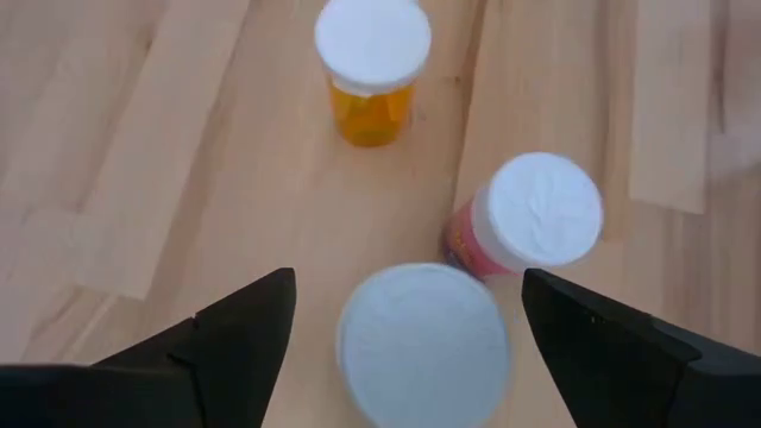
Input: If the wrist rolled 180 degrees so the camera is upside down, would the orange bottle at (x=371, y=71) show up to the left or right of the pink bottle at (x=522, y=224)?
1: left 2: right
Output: 2
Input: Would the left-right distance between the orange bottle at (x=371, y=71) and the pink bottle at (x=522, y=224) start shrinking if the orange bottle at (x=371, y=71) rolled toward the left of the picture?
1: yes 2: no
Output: 2
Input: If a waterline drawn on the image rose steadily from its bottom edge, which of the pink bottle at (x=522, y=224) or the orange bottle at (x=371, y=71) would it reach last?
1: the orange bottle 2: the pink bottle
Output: 1
